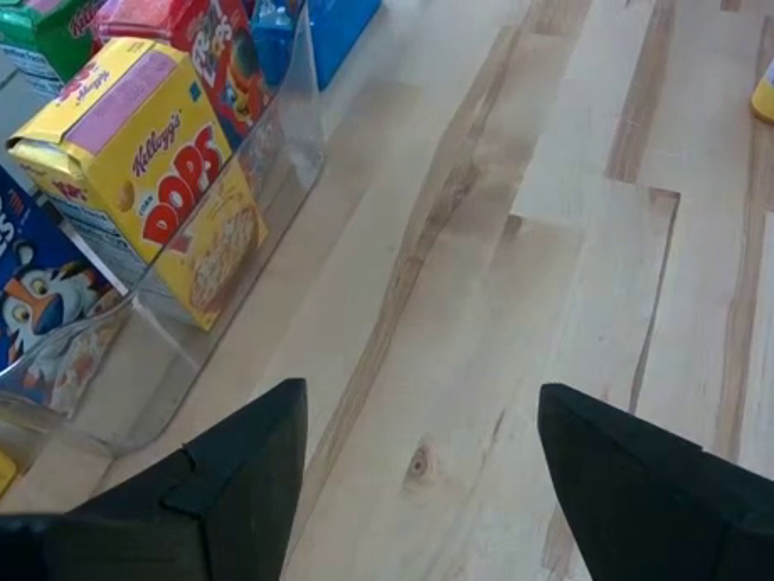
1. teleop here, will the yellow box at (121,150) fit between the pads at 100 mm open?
Yes.
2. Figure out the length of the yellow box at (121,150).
11.9 cm.
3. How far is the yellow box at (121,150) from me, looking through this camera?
20.7 cm.
